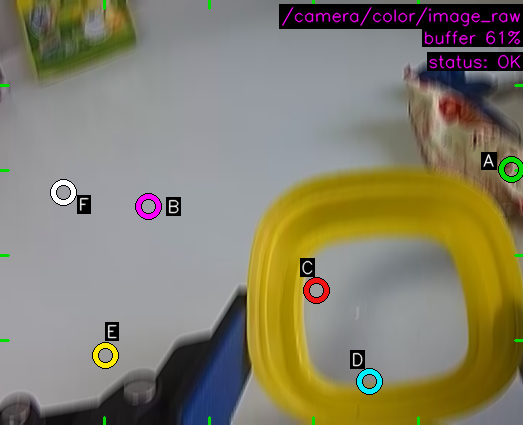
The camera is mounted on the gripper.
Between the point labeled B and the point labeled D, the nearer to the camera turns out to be the point labeled D.
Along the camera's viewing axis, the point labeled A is 184 mm out.
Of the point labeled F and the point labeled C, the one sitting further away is the point labeled F.
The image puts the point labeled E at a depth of 196 mm.
